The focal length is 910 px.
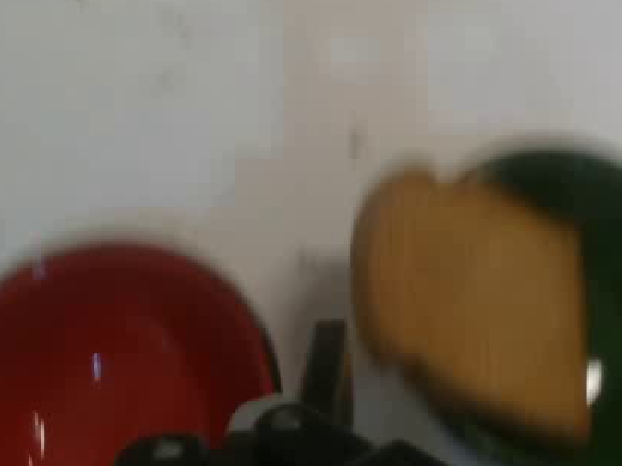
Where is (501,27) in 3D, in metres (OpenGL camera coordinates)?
(0.065, 0.070, -0.304)

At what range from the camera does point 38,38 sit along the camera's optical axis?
0.977ft

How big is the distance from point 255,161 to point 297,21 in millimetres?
53

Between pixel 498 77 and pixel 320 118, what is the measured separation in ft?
0.20

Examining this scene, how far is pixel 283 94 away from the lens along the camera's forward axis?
0.961 ft

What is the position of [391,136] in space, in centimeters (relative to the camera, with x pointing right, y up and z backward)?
(2.5, 3.1, -28.9)

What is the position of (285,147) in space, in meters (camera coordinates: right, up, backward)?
(-0.008, 0.027, -0.287)

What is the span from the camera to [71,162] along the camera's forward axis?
284 mm

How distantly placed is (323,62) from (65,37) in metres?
0.08

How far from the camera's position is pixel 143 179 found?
0.925 ft

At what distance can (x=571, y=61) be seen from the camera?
30.0cm

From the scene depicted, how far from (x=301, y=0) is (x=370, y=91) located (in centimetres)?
4.1

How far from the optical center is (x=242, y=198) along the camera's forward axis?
11.04 inches

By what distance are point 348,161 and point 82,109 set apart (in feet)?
0.28

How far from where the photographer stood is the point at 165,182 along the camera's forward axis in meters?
0.28

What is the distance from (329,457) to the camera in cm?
11.7

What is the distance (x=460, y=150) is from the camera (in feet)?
0.94

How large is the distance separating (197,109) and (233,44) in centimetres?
2.6
